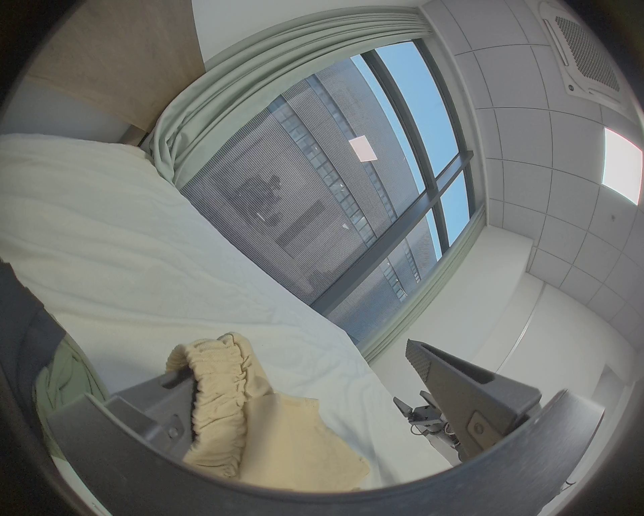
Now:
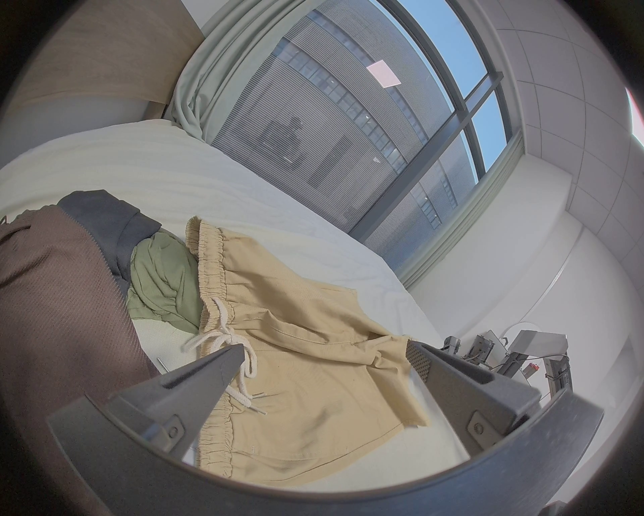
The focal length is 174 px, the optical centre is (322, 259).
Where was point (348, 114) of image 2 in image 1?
[325, 180]
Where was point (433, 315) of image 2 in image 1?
[398, 387]
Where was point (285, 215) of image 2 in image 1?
[243, 292]
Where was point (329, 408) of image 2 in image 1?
out of view
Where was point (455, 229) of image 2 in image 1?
[420, 301]
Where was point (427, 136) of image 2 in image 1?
[396, 214]
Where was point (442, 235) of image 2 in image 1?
[407, 307]
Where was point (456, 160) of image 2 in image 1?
[421, 235]
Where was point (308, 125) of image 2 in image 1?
[285, 190]
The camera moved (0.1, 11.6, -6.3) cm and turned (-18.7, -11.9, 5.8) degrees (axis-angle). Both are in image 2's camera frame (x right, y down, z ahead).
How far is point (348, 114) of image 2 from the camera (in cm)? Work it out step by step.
In image 1: (325, 180)
Lens distortion: too large to triangulate
Estimated depth ~ 94.0 cm
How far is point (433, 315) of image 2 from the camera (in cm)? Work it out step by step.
In image 1: (398, 387)
Lens distortion: too large to triangulate
Estimated depth ~ 181.4 cm
